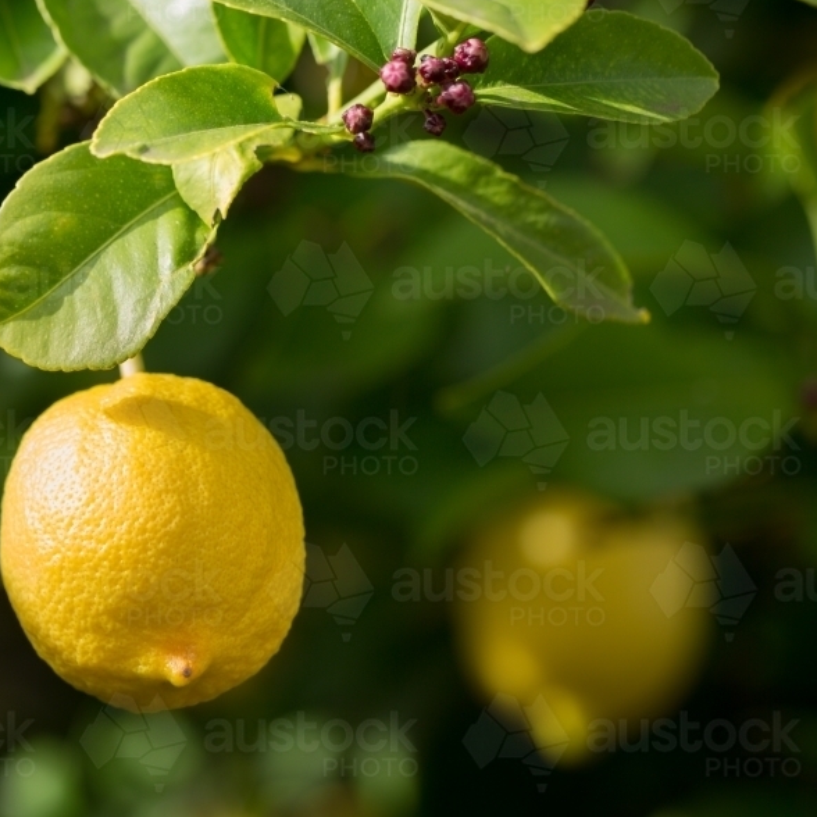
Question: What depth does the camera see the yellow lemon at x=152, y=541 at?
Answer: 15.7 in.

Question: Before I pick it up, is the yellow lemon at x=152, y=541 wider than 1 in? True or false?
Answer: True.

